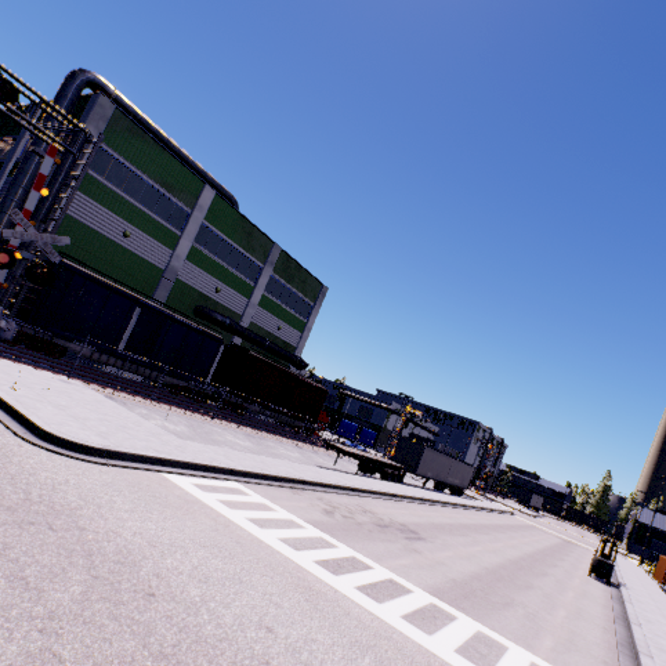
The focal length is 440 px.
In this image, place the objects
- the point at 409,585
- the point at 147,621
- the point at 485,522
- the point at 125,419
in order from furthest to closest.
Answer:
the point at 485,522, the point at 125,419, the point at 409,585, the point at 147,621

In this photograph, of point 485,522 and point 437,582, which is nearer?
point 437,582

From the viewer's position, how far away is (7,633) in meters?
3.94

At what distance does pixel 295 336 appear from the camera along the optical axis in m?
44.4

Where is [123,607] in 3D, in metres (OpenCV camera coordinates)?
(-2.39, 3.17, 4.94)

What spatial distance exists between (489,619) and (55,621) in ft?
28.6

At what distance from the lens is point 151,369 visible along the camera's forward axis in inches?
1069

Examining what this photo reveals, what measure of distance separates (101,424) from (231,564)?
773cm

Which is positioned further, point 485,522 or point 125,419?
point 485,522

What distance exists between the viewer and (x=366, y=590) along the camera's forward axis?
8232mm

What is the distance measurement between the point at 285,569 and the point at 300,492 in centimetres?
787

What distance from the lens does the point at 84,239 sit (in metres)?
28.1

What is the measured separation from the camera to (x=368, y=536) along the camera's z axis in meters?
12.7

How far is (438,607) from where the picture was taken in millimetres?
8779

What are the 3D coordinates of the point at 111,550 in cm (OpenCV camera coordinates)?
(-313, 312, 619)

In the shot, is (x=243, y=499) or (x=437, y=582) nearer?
(x=437, y=582)

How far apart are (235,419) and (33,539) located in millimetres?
25709

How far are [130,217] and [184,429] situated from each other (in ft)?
52.5

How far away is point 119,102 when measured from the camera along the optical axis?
29.1 meters

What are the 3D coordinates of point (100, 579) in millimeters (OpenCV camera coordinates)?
(-2855, 3065, 5351)

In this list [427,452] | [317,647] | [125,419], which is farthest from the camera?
[427,452]

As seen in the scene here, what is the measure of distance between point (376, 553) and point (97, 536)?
721 centimetres

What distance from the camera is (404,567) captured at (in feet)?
35.6
